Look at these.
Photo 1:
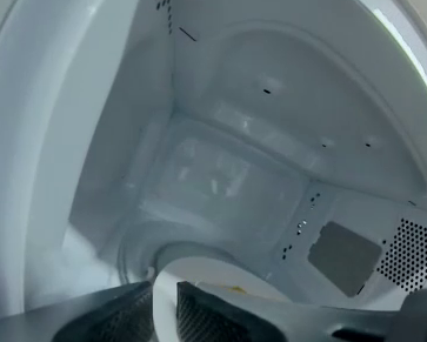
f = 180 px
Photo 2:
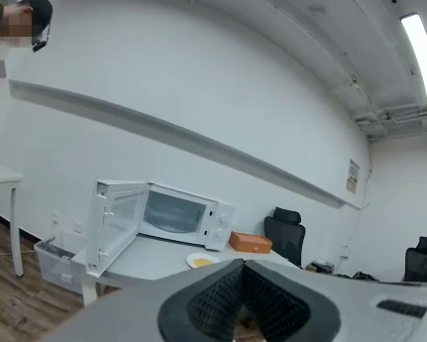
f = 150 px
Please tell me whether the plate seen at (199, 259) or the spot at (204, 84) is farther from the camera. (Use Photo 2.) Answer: The spot at (204, 84).
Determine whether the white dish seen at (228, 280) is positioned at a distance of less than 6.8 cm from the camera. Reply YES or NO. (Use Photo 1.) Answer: NO.
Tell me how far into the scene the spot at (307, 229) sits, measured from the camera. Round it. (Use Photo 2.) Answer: Roughly 176 cm.
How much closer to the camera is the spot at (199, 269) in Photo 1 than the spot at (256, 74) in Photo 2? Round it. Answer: 137 cm.
